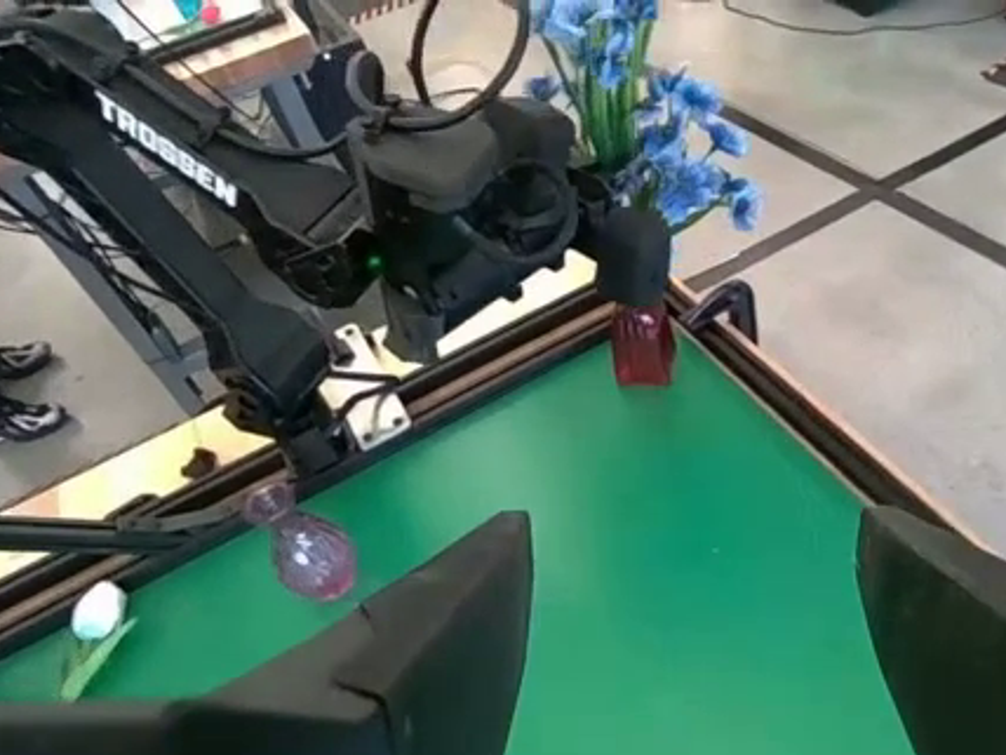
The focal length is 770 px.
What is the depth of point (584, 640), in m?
0.557
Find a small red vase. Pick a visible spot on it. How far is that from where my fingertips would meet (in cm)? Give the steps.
Where the fingertips would meet: at (686, 548), depth ≈ 10.9 cm
Small red vase: at (645, 346), depth ≈ 68.6 cm
Forward = object depth - fingertip depth = 68.6 - 10.9 = 57.7 cm
Right of the fingertips ≈ 1.9 cm
Down from the fingertips ≈ -8.2 cm
Straight-line distance = sqrt(forward^2 + right^2 + down^2) = sqrt(57.7^2 + 1.9^2 + (-8.2)^2) = 58.3 cm
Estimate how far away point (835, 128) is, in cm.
252.8
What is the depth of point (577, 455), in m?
0.677
